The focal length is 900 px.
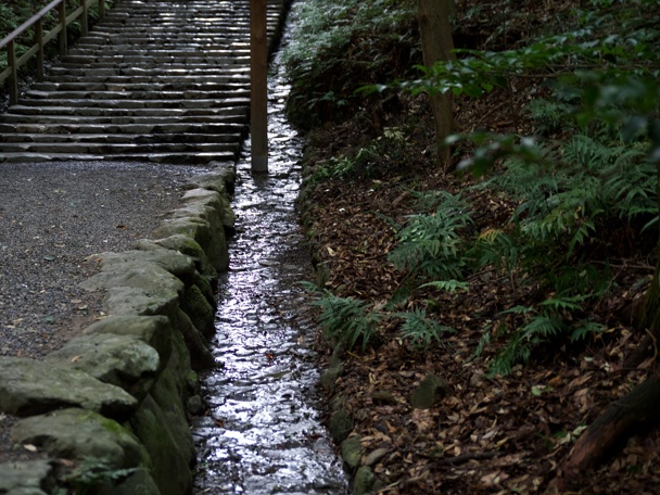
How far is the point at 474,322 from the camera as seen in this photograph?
601 centimetres

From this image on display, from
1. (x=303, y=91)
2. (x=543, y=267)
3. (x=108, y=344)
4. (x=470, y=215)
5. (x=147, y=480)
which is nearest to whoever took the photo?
(x=147, y=480)

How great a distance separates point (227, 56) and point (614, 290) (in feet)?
38.6

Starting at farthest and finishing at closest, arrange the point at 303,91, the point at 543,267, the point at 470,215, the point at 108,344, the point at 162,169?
the point at 303,91
the point at 162,169
the point at 470,215
the point at 543,267
the point at 108,344

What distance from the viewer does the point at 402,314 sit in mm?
6186

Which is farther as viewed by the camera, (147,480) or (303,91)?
(303,91)

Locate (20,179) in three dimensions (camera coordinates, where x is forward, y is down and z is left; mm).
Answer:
(10270, -793, 3618)

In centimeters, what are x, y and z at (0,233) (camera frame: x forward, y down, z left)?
(763, -12, 286)

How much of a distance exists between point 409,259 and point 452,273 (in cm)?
36

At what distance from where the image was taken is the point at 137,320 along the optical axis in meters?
5.39

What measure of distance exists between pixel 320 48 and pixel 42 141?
4363 millimetres

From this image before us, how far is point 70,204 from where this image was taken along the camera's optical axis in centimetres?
896

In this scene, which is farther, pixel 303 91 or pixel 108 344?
pixel 303 91

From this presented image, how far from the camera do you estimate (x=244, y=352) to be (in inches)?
280

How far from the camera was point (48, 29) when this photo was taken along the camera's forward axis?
52.4 feet

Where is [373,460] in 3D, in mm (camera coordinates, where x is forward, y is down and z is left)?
(5055, 1195, -244)

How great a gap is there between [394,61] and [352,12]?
415cm

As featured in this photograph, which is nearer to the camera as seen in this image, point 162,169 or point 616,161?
point 616,161

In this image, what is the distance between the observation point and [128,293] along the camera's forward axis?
600 centimetres

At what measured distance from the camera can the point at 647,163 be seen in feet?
17.9

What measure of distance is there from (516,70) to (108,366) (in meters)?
2.51

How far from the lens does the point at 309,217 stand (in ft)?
31.8

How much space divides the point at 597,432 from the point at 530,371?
1003 mm
